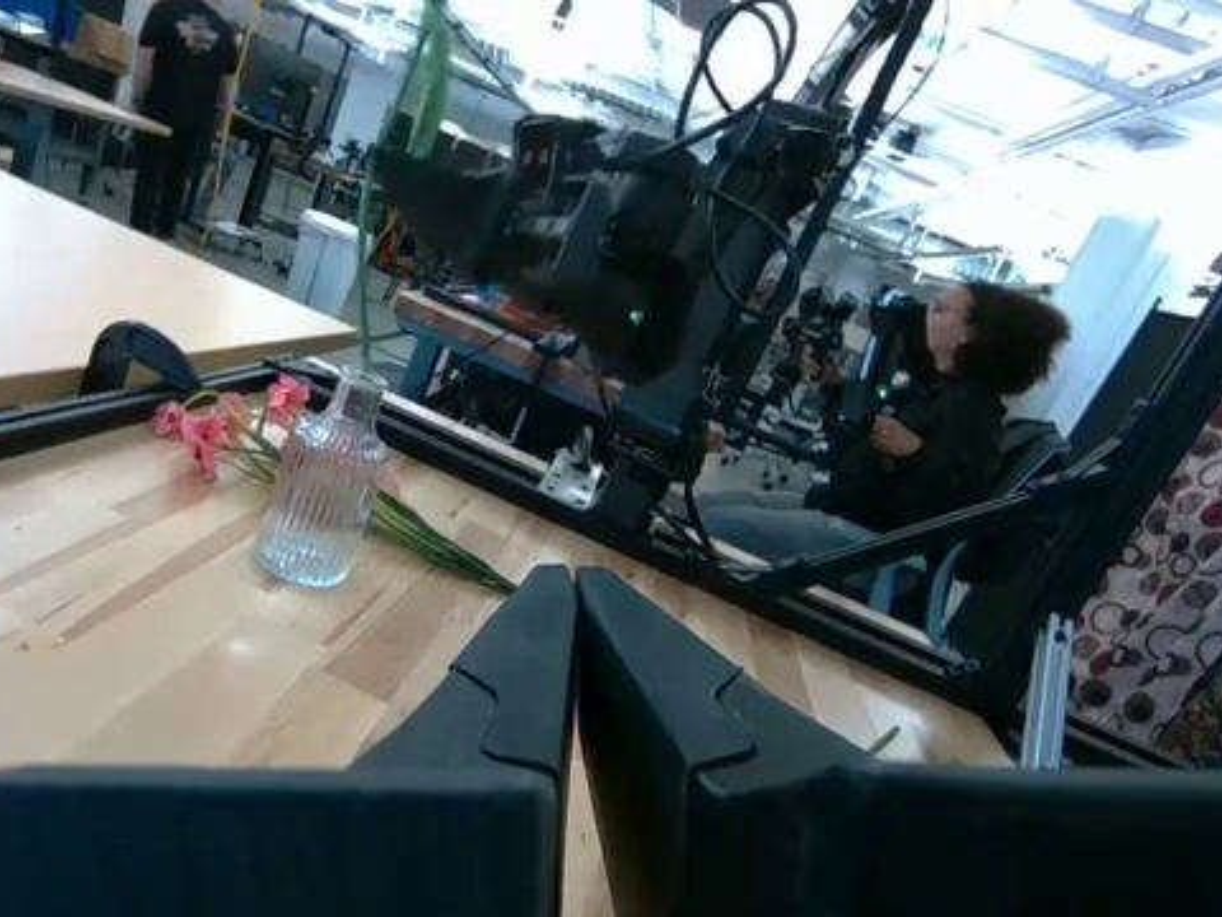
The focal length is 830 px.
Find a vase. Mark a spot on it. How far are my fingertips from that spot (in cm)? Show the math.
Where the fingertips would meet: at (580, 609), depth ≈ 11.0 cm
Vase: at (332, 467), depth ≈ 47.9 cm
Forward = object depth - fingertip depth = 47.9 - 11.0 = 36.9 cm
Right of the fingertips ≈ -11.0 cm
Down from the fingertips ≈ -1.8 cm
Total distance = sqrt(forward^2 + right^2 + down^2) = sqrt(36.9^2 + (-11.0)^2 + (-1.8)^2) = 38.5 cm
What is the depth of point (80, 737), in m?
0.314
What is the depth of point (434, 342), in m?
1.828
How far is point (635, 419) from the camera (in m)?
0.724
